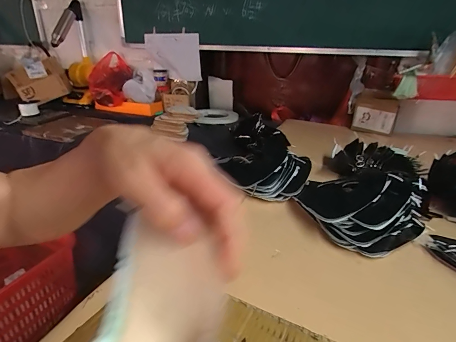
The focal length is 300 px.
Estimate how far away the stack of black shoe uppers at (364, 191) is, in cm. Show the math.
Opposite edges: (330, 239), (417, 160)
True size: about 24.8 cm
Size in pixels = sqrt((417 - 330)^2 + (239 - 160)^2) = 118 px
Distance = focal length * true size / size in pixels = 300 * 24.8 / 118 = 63.1 cm
